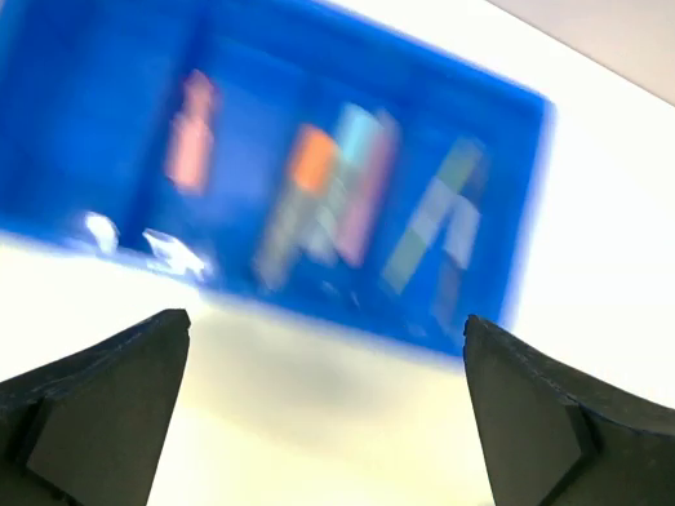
Judging from the image, how far is the point at x=105, y=85 from the point at x=382, y=440?
A) 337mm
B) 165mm
C) 39mm
D) 80mm
-> A
Tell me the distance from the viewpoint to the point at x=591, y=431.
A) 146mm
B) 71mm
-> B
I'd like to know which is nearer the camera: the point at x=531, y=333 or the point at x=105, y=85.
A) the point at x=531, y=333
B) the point at x=105, y=85
-> B
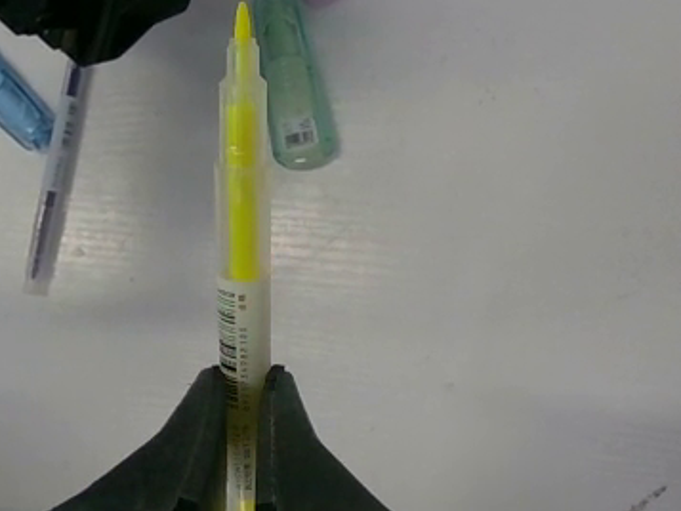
Judging from the image, how far is the point at x=508, y=506 from the point at x=168, y=153?
A) 47mm
B) 22mm
C) 225mm
D) 103mm
-> C
Tell me the distance from the viewpoint to the point at x=392, y=109.
A) 342mm
B) 1356mm
C) 681mm
D) 172mm
-> A
